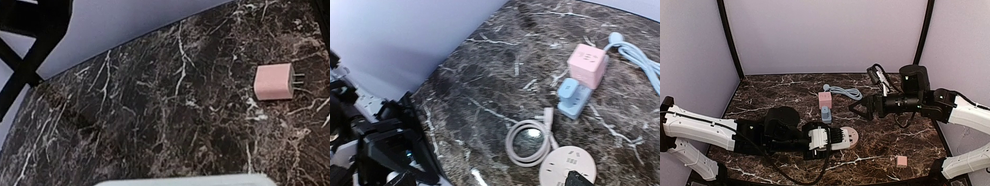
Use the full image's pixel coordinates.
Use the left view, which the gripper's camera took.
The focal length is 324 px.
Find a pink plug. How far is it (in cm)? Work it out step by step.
Pixel: (275, 81)
Endpoints: (278, 64), (279, 100)
Size in pixels = √((279 − 278)² + (100 − 64)²) = 36 px
Physical size ≈ 4.3 cm
Distance = focal length × physical size / size in pixels = 324 × 4.3 / 36 = 38.7 cm
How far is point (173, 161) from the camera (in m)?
0.402
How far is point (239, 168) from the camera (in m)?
0.351
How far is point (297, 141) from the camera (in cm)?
33.6
